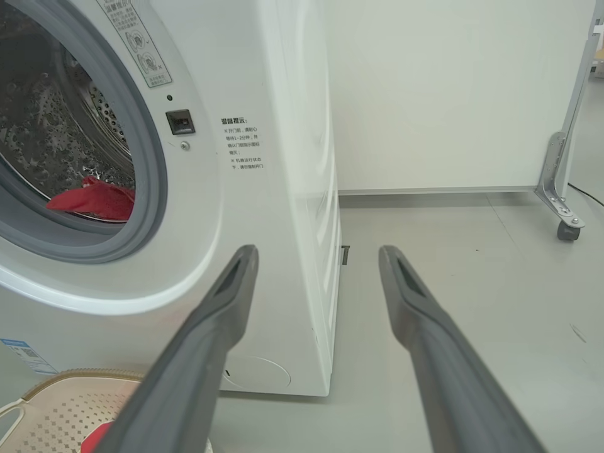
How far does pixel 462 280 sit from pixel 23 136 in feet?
2.988

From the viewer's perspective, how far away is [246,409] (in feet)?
1.675

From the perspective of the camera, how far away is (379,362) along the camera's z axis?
560 mm

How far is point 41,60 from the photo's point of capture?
59.4cm

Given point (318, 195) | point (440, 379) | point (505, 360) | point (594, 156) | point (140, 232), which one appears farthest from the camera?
point (594, 156)

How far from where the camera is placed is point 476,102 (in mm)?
776

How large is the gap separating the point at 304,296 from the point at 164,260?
0.591ft

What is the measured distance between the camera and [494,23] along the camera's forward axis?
26.80 inches

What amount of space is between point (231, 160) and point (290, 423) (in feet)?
1.426

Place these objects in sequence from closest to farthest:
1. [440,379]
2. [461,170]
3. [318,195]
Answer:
[440,379] → [318,195] → [461,170]

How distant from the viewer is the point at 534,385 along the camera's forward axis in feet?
1.598

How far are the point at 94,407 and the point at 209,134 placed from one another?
0.490 metres

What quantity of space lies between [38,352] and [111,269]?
29.1cm

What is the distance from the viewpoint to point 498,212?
931mm

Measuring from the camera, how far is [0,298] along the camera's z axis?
1.459 ft

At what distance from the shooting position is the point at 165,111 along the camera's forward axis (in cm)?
28.4

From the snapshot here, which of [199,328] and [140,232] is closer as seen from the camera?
[199,328]

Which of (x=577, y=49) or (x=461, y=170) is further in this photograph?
(x=461, y=170)

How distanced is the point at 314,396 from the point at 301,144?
427 millimetres

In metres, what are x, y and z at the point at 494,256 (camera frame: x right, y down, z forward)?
(0.490, 0.075, 0.772)

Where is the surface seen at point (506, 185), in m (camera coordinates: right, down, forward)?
(0.588, -0.118, 0.886)

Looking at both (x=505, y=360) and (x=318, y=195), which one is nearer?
(x=318, y=195)

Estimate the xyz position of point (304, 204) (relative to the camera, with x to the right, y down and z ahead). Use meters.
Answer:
(0.003, -0.024, 0.338)
